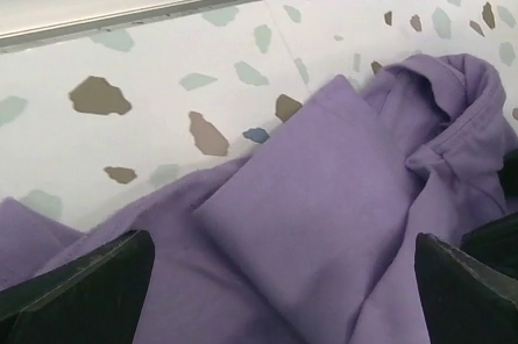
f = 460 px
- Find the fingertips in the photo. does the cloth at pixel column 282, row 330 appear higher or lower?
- Lower
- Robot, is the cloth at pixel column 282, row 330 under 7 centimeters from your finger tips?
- Yes
